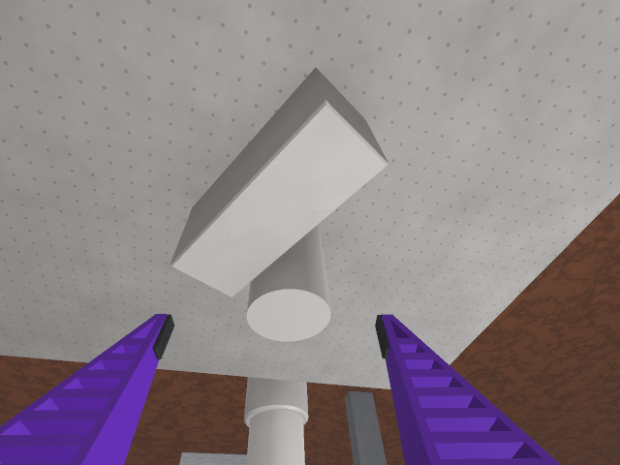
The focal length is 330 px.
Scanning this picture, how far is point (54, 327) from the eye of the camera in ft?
1.11

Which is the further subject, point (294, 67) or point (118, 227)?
point (118, 227)

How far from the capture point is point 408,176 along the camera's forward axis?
252 mm

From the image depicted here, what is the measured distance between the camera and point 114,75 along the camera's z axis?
19.7cm

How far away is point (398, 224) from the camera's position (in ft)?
0.92

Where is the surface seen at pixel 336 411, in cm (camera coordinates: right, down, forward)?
(19.0, 127.2, 235.6)

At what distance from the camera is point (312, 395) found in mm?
2191

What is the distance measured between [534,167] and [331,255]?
0.17m

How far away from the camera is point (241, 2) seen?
17.9cm

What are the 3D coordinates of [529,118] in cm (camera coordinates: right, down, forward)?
(15.2, -7.9, 22.9)

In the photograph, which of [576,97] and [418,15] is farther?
[576,97]

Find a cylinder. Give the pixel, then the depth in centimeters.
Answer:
(292, 294), 20.0 centimeters

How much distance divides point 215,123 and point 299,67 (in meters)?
0.07

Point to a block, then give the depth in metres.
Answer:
[279,187], 0.175 metres

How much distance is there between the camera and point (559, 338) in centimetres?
192.6

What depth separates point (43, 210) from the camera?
0.25 meters

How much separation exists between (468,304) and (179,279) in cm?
29.6

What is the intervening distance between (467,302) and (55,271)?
39.8 cm

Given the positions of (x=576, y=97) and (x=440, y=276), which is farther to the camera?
(x=440, y=276)
